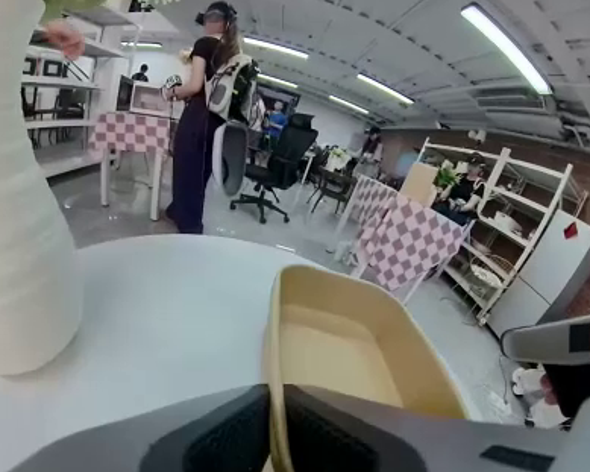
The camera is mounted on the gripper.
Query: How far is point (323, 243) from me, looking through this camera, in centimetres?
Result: 242.8 cm
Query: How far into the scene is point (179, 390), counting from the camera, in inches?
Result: 4.7 in
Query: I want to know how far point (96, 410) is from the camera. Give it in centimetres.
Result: 8.1 cm
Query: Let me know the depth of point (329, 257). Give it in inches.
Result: 85.0 in
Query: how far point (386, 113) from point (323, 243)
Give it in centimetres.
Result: 485.8 cm
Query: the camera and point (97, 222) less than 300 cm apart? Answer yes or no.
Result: yes
